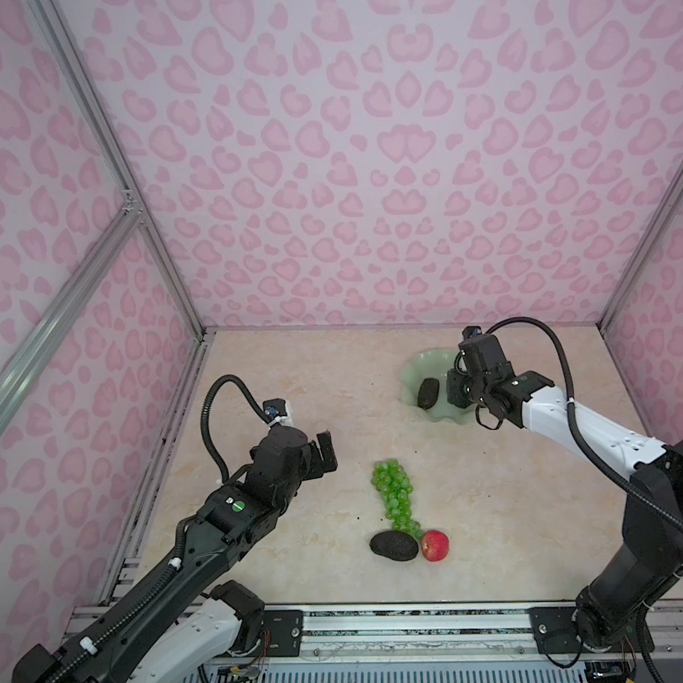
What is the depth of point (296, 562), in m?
0.84
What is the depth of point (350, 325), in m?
1.27
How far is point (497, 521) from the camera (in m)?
0.88
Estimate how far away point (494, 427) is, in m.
0.75
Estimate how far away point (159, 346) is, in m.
1.09
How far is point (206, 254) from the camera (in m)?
1.08
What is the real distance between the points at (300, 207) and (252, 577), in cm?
79.7
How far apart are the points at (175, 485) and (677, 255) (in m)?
1.25
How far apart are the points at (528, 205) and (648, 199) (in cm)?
27.0
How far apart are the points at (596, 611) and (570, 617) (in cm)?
13.2
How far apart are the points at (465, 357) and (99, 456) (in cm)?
75.1
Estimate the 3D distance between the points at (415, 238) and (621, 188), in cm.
47.0
